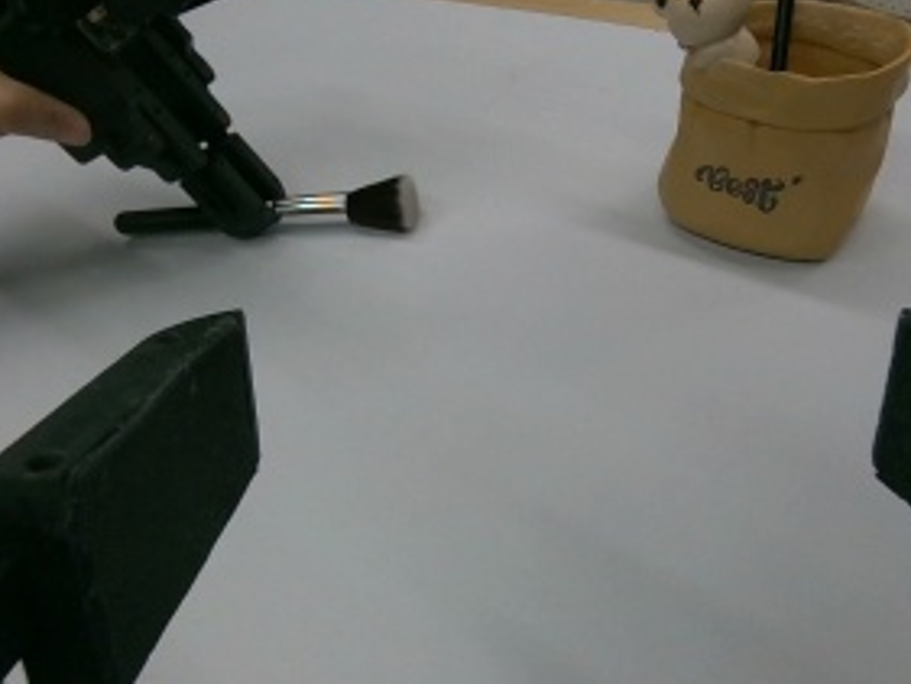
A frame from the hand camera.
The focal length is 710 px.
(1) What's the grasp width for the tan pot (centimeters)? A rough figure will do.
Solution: 7 centimeters
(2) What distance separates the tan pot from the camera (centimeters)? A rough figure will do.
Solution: 24 centimeters
